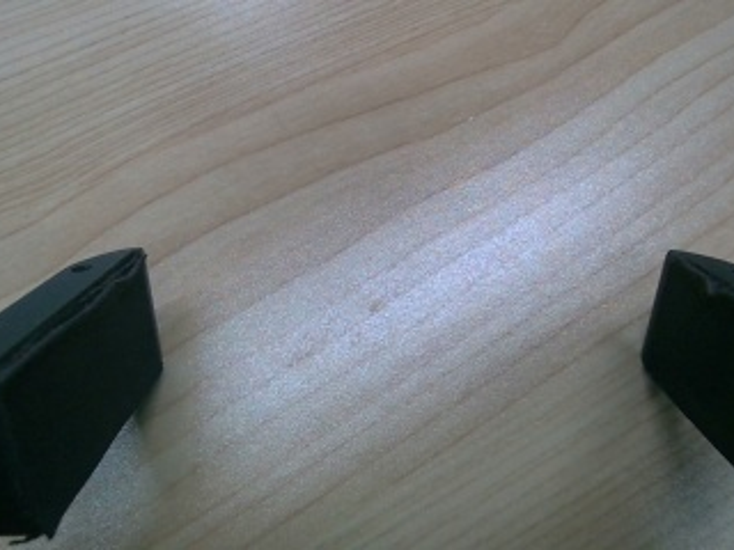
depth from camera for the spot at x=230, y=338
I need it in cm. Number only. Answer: 10.0
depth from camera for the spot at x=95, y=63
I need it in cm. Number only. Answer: 12.7
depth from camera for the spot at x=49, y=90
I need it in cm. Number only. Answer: 12.3
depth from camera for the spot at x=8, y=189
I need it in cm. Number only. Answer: 11.2
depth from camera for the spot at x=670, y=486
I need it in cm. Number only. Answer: 9.1
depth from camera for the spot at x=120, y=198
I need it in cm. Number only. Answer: 11.2
